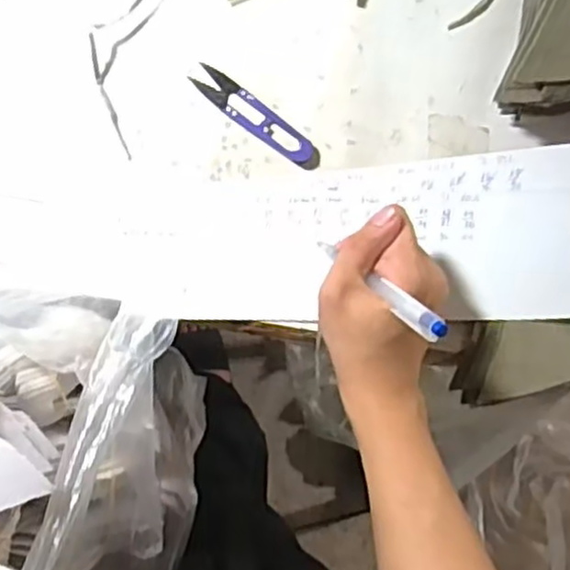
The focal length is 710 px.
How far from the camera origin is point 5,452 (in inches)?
13.00

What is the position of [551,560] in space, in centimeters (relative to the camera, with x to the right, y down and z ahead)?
(47.2, 48.9, 133.3)

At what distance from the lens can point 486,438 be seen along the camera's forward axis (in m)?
0.69

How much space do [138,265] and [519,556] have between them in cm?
107.8

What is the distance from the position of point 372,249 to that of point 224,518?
27.4 cm

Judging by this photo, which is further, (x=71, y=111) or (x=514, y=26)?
(x=514, y=26)

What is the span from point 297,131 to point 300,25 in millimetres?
83

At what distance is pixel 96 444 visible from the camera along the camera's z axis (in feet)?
1.18

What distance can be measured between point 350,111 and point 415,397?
209 mm

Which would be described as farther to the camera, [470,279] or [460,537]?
[470,279]

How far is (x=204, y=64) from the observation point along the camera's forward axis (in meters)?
0.51

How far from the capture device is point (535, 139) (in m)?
0.54

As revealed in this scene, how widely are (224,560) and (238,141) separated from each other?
0.30m

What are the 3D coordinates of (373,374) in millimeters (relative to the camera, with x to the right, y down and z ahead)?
(54, 54, 446)

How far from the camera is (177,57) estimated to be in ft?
1.65

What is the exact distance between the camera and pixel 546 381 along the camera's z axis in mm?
516

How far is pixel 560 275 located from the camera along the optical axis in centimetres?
51.3

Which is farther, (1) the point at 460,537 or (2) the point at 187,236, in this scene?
(2) the point at 187,236

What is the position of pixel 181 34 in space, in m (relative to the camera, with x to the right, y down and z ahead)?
(-0.075, -0.182, 0.505)

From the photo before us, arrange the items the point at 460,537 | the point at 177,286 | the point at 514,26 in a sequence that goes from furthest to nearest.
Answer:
the point at 514,26
the point at 177,286
the point at 460,537

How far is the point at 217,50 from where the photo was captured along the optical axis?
0.51 m

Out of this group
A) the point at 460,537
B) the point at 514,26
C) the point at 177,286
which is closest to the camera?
the point at 460,537

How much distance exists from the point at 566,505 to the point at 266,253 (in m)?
1.05
